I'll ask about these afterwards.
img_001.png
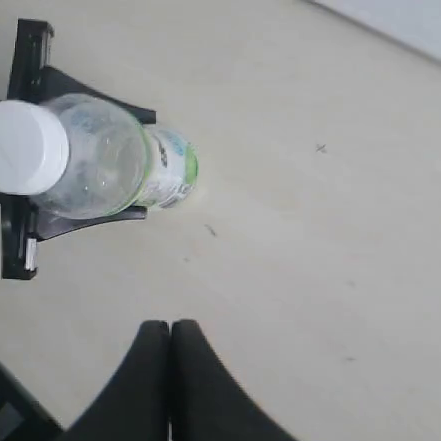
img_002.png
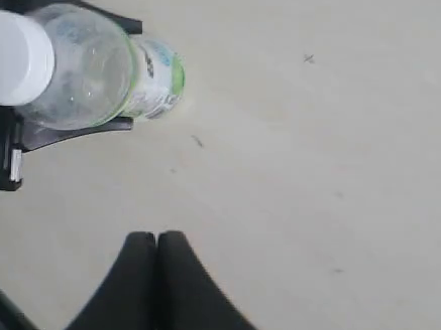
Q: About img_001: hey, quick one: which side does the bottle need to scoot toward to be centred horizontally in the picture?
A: right
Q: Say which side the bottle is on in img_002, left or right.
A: left
